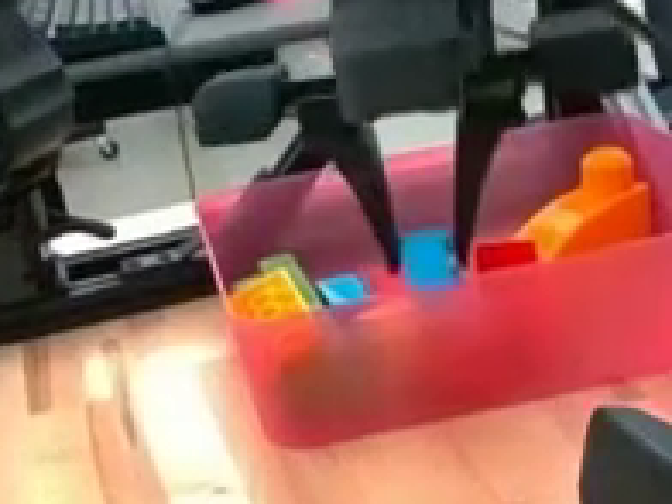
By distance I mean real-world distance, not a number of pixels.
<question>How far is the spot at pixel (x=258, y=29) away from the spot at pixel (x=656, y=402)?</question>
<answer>~697 mm</answer>
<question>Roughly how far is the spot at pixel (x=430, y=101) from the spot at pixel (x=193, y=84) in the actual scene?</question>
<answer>~669 mm</answer>
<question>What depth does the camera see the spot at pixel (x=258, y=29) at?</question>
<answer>~1094 mm</answer>
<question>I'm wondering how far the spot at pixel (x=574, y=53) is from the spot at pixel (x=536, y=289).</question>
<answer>~98 mm</answer>
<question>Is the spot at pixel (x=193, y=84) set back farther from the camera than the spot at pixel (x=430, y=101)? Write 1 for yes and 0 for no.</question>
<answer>1</answer>
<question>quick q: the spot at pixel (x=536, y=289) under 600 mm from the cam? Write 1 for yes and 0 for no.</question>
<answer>1</answer>
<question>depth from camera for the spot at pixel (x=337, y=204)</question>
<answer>~641 mm</answer>
